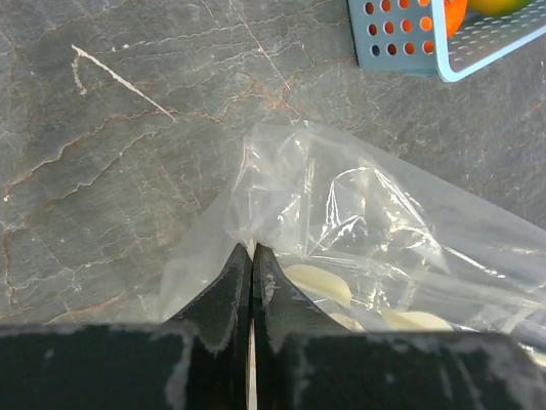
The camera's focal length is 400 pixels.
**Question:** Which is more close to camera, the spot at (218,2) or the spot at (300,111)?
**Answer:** spot at (218,2)

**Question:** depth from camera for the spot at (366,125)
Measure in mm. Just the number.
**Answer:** 339

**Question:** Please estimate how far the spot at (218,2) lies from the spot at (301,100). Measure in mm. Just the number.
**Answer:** 90

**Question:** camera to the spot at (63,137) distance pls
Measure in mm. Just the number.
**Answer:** 210

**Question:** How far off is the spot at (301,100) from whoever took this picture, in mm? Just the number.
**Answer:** 295

